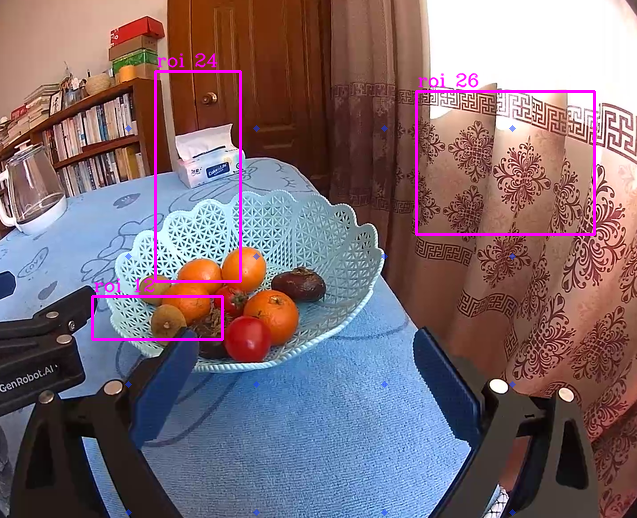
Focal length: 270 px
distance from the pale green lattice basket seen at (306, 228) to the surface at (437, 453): 9 inches.
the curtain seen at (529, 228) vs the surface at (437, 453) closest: The surface at (437, 453).
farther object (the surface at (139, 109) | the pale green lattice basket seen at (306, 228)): The surface at (139, 109).
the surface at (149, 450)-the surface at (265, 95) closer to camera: The surface at (149, 450).
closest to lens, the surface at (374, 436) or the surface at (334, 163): The surface at (374, 436).
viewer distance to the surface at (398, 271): 42 inches.
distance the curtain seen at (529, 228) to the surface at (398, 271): 26 inches.
